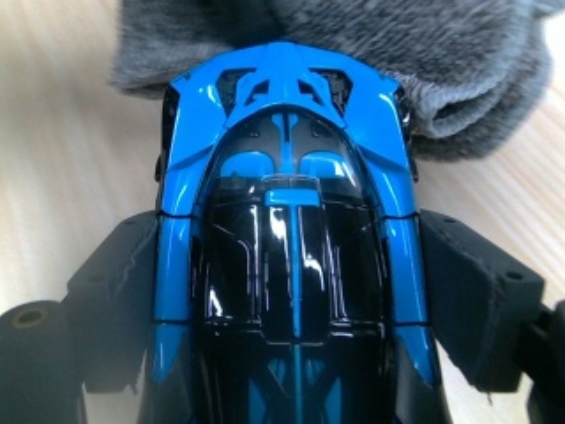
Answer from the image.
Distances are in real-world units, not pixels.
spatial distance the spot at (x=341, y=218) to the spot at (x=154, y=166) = 12 centimetres
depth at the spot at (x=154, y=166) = 18 centimetres
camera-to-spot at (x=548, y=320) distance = 6 centimetres
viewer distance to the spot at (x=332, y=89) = 10 centimetres
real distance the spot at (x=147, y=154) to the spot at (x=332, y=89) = 11 centimetres
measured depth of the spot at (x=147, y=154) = 18 centimetres
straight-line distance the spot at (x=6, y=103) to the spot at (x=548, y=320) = 24 centimetres
